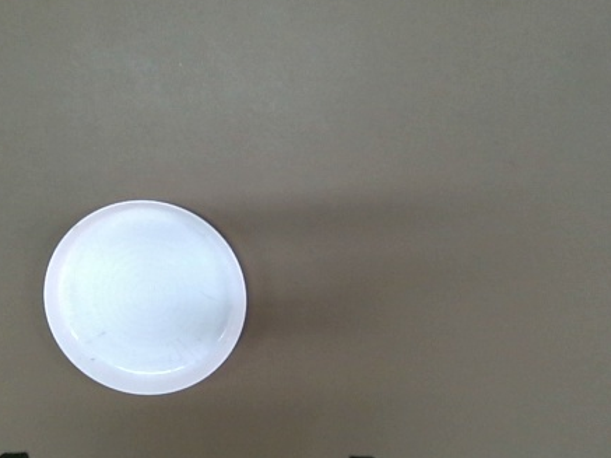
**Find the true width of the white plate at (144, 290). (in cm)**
Maybe 18.4cm.

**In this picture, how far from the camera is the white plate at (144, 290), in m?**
It's roughly 0.509m from the lens.

